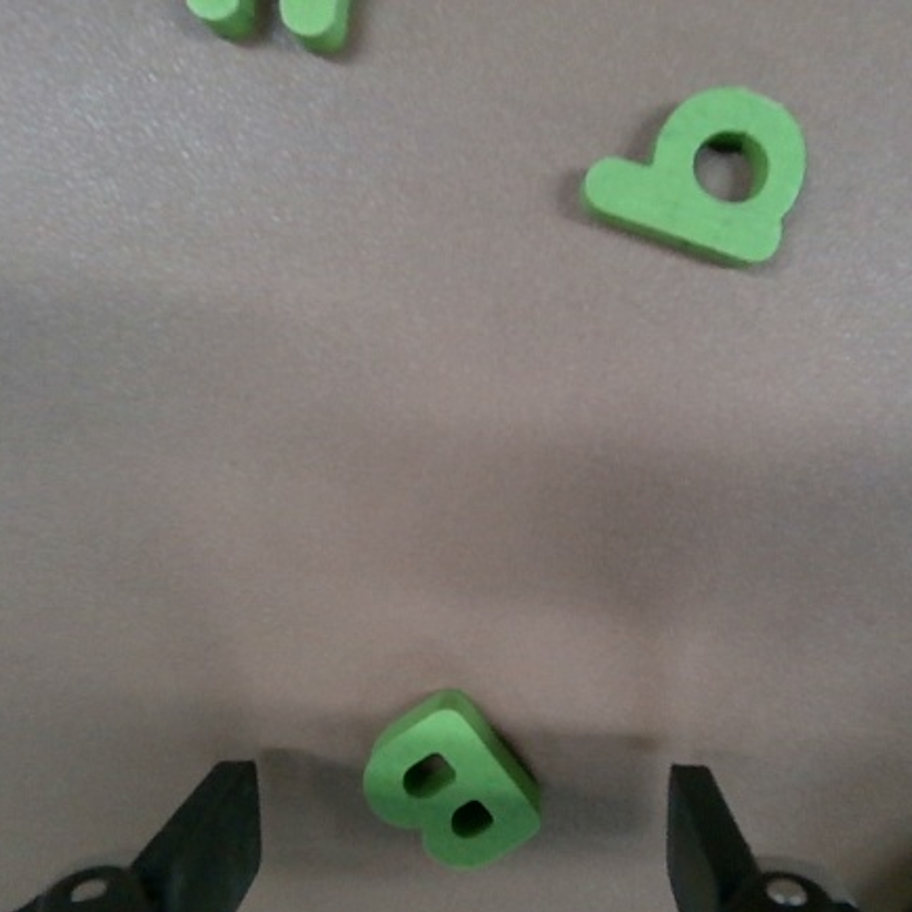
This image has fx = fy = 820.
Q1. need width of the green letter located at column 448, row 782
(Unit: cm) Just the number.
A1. 3.3

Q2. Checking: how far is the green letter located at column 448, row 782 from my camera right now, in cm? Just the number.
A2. 15.1

